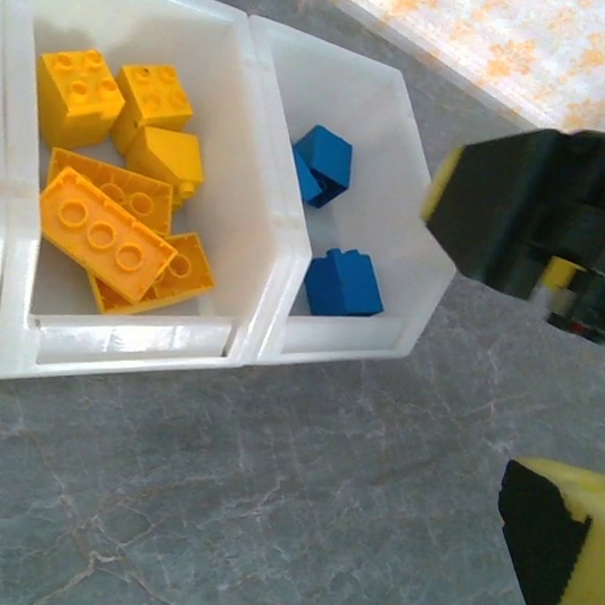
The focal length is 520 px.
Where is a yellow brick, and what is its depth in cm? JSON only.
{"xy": [80, 100], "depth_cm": 24.8}
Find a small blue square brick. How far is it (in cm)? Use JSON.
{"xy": [328, 154], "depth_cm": 34.5}
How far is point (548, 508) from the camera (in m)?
0.08
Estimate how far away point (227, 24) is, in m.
0.27
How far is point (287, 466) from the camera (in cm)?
29.3
